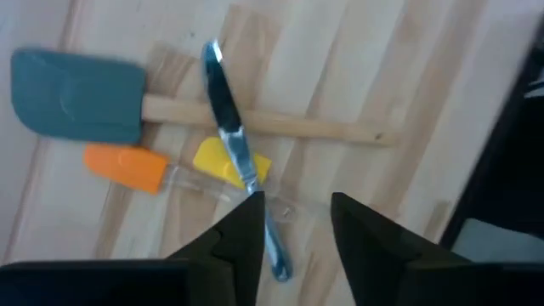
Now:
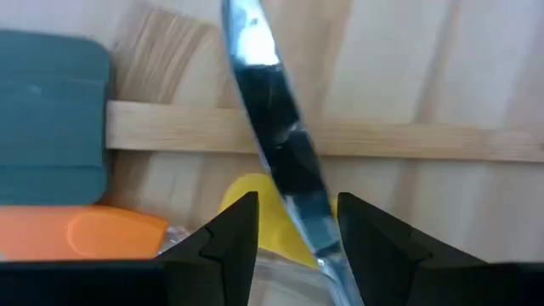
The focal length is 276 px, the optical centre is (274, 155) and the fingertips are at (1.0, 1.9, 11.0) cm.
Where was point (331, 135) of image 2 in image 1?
[258, 121]
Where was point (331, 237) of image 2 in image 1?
[251, 170]
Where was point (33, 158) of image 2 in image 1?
[105, 120]
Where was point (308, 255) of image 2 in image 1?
[239, 180]
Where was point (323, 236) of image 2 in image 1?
[247, 168]
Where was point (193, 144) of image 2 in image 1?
[184, 120]
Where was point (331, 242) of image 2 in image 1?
[251, 173]
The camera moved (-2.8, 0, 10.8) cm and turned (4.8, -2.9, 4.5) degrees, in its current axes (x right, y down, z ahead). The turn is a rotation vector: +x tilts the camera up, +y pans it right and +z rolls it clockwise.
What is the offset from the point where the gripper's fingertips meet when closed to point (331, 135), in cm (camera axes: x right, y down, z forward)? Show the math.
In image 1: (258, 121)
Lens distortion: small
Without the rotation = (258, 121) rotated by (-4.8, 2.9, -4.5) degrees = (270, 145)
Parallax in x = 270 − 331 = -61 px
Pixels from centre = 270 − 274 = -4 px
Depth = (focal length × move right − pixels from centre × move ahead) / parallax = (276 × (-2.8) − (-4) × 10.8) / (-61) = (-772.8 − (-43.2)) / (-61) = -729.6 / (-61) = 12.0 cm
Right of the camera = (x − centre x) × depth / focal length = (331 − 274) × 12.0 / 276 = 2.5 cm
Down from the camera = (y − centre y) × depth / focal length = (135 − 155) × 12.0 / 276 = -0.9 cm
From the fingertips = (right, down, depth) − fingertips = (2.5, -0.9, 12.0) − (1.0, 1.9, 11.0) = (1.5, -2.8, 1.0) cm
Would the fingertips close on that exact spot? no
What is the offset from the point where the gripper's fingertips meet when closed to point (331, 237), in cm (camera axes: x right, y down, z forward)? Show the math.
In image 1: (251, 170)
Lens distortion: small
Without the rotation = (251, 170) rotated by (-4.8, 2.9, -4.5) degrees = (267, 194)
Parallax in x = 267 − 331 = -64 px
Pixels from centre = 267 − 274 = -7 px
Depth = (focal length × move right − pixels from centre × move ahead) / parallax = (276 × (-2.8) − (-7) × 10.8) / (-64) = (-772.8 − (-75.6)) / (-64) = -697.2 / (-64) = 10.9 cm
Right of the camera = (x − centre x) × depth / focal length = (331 − 274) × 10.9 / 276 = 2.3 cm
Down from the camera = (y − centre y) × depth / focal length = (237 − 155) × 10.9 / 276 = 3.2 cm
From the fingertips = (right, down, depth) − fingertips = (2.3, 3.2, 10.9) − (1.0, 1.9, 11.0) = (1.3, 1.3, -0.1) cm
Would the fingertips close on that exact spot? maybe
